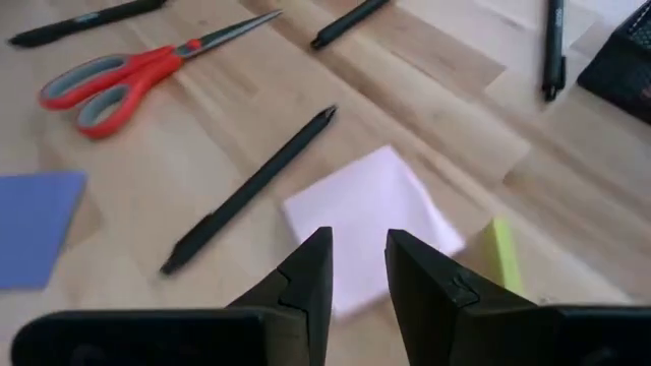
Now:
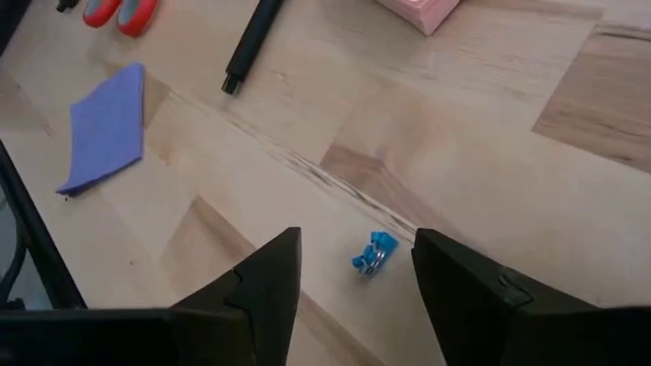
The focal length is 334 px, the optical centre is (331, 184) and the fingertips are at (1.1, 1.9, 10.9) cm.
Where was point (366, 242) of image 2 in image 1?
out of view
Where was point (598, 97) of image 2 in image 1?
out of view
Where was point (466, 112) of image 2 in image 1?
out of view
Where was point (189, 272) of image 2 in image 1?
out of view
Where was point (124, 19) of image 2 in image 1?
[86, 120]
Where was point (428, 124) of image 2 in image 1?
out of view
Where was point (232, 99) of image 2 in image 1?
[165, 279]
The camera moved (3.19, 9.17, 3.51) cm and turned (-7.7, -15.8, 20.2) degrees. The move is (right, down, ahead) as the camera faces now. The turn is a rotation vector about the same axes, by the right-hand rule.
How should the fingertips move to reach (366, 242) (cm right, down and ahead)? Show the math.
In image 1: out of view, so can't triangulate
Depth by eye ≈ 12.2 cm
Right of the camera = (x - centre x) * depth / focal length = (366 - 331) * 12.2 / 334 = 1.3 cm
Down from the camera = (y - centre y) * depth / focal length = (242 - 184) * 12.2 / 334 = 2.1 cm
Offset = (right, down, depth) - fingertips = (1.3, 2.1, 12.2) - (1.1, 1.9, 10.9) = (0.2, 0.2, 1.3) cm
Would the fingertips close on that exact spot? maybe
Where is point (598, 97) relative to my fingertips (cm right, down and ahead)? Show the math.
In image 1: out of view, so can't triangulate
Depth by eye ≈ 9.9 cm
Right of the camera = (x - centre x) * depth / focal length = (598 - 331) * 9.9 / 334 = 7.9 cm
Down from the camera = (y - centre y) * depth / focal length = (97 - 184) * 9.9 / 334 = -2.6 cm
Offset = (right, down, depth) - fingertips = (7.9, -2.6, 9.9) - (1.1, 1.9, 10.9) = (6.8, -4.5, -1.0) cm
Would the fingertips close on that exact spot? no
